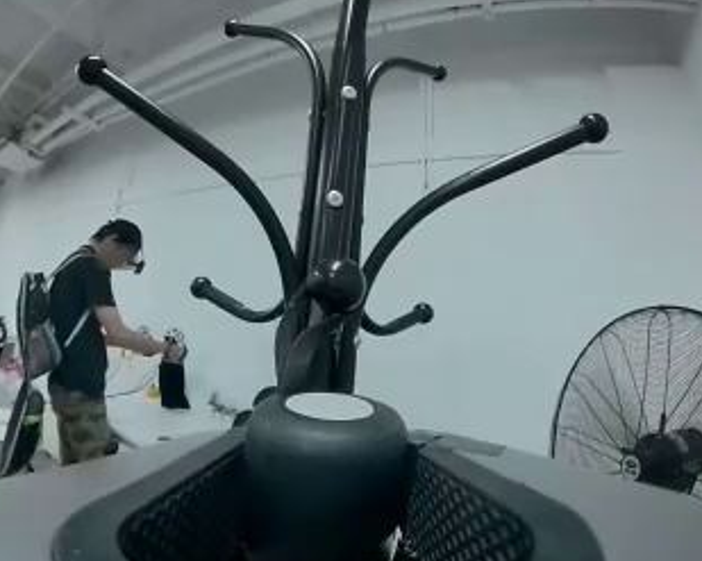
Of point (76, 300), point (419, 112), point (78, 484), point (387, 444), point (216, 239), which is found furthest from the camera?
point (216, 239)

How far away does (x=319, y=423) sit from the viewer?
0.091 m

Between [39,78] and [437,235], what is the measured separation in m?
3.983

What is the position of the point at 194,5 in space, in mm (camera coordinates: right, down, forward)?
(-1076, -1927, 1835)

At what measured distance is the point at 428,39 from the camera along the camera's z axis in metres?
1.646

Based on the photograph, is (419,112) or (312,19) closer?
(312,19)

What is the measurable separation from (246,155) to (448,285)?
1430mm

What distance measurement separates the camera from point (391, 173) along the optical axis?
5.274 ft

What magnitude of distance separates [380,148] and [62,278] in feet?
5.151

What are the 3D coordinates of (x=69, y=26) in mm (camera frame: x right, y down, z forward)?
(-2366, -2147, 1910)

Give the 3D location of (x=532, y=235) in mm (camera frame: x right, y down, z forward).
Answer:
(751, -180, 1328)

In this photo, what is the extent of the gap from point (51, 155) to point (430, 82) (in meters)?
4.677

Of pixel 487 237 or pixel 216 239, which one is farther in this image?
pixel 216 239

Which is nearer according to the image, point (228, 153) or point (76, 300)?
point (76, 300)

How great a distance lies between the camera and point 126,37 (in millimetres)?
2004

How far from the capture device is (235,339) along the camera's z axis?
179.6 cm

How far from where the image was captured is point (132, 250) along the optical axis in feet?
4.437

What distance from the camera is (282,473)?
0.085 m

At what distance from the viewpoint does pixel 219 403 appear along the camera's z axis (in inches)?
70.06

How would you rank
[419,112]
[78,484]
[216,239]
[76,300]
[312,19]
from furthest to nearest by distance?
[216,239] → [419,112] → [312,19] → [76,300] → [78,484]

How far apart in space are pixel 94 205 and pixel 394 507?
11.648 ft

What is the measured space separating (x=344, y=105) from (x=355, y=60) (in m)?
0.049

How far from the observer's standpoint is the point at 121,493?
0.061 metres
